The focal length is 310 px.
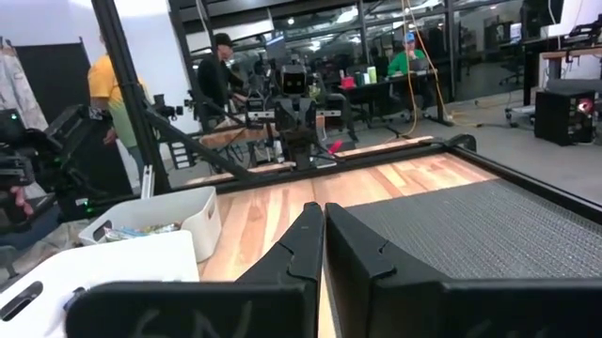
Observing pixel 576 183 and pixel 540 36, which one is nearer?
pixel 576 183

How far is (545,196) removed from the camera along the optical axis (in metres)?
0.471

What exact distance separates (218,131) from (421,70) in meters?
3.407

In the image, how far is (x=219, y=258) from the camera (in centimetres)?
48.0

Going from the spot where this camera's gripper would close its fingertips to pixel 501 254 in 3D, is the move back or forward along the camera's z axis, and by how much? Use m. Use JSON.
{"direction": "forward", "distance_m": 0.259}

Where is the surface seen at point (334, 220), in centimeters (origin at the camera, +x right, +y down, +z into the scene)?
(1.0, 1.6, 8.8)

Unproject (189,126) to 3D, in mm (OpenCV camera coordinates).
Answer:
(-803, -294, 2250)

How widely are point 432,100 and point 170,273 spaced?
4951 millimetres

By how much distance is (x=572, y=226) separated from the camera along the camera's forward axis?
1.292 feet

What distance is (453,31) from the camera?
4450 millimetres

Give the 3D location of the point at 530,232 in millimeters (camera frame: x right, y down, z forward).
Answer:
(305, 87, 399)

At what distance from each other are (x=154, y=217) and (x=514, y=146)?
11.659 feet

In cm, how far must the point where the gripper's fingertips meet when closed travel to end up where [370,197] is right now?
50.5

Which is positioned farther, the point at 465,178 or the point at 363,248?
the point at 465,178

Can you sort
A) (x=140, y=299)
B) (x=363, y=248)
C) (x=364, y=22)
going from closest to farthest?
(x=140, y=299)
(x=363, y=248)
(x=364, y=22)

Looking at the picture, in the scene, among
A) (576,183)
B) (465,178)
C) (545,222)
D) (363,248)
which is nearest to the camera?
(363,248)

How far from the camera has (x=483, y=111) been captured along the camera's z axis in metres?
4.681

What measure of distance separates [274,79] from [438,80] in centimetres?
476.8

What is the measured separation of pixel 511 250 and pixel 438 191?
0.664 ft

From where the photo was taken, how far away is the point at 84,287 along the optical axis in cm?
41.1

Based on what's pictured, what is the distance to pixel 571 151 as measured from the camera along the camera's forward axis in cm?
274.9

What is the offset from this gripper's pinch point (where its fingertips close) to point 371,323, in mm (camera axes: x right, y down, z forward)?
(4, 12, -49)

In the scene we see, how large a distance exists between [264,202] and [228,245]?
0.167 metres

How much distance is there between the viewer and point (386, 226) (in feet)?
1.578

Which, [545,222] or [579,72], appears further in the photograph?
[579,72]

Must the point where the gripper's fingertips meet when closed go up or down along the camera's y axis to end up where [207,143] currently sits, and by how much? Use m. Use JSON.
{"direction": "up", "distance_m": 0.151}

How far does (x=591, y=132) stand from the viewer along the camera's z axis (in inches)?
112.84
